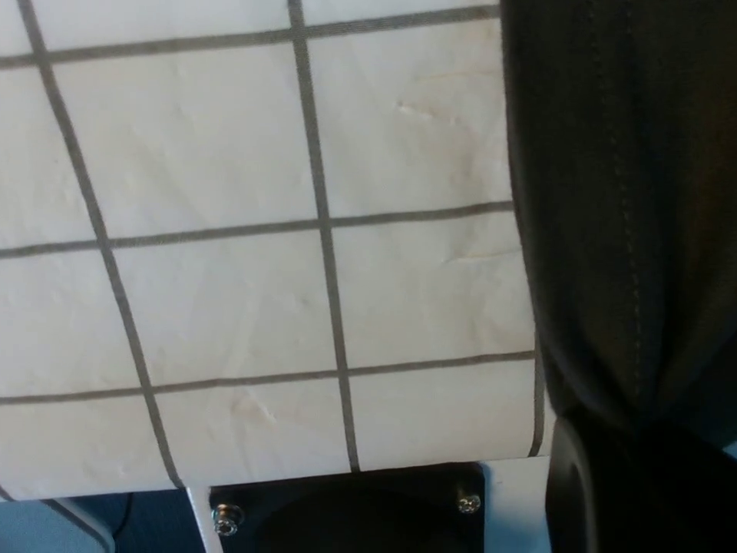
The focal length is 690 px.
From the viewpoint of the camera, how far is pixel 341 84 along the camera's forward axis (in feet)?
0.45

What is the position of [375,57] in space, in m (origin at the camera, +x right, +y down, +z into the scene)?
(0.001, -0.042, 0.134)

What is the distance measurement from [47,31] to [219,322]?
0.232ft

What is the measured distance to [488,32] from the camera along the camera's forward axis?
131 millimetres

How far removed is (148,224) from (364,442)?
8.0 cm

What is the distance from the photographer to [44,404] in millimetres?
176

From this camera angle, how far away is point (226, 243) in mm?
153

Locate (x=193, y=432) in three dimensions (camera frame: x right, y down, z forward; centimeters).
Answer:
(-4.6, 4.1, 18.1)

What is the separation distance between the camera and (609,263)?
0.11 m

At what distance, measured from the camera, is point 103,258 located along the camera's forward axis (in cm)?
15.5

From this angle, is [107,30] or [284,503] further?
[284,503]

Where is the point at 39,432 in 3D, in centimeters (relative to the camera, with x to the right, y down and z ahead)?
(-8.6, 4.1, 18.1)

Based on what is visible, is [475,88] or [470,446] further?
[470,446]

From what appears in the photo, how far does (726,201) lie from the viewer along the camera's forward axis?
11.6 cm

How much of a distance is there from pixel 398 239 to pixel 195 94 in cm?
5.2

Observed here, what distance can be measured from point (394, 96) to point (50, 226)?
0.08 meters

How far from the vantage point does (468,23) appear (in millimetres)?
130

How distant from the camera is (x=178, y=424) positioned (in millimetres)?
180

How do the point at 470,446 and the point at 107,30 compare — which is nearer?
the point at 107,30

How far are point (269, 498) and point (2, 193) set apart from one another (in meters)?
0.10

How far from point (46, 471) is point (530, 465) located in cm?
13.3
